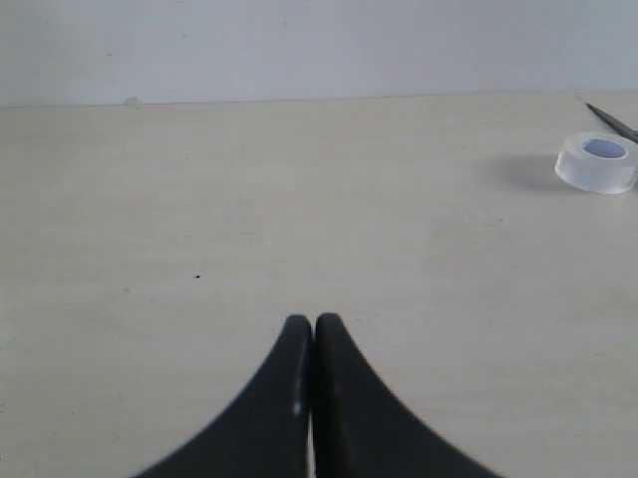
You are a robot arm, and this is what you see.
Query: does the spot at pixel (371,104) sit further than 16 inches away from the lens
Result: yes
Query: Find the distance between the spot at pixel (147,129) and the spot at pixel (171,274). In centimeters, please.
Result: 29.0 centimeters
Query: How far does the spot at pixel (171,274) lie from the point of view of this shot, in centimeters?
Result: 39.2 centimeters
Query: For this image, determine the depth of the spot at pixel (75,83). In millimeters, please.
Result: 653 millimeters
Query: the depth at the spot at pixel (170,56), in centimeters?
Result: 63.0 centimeters
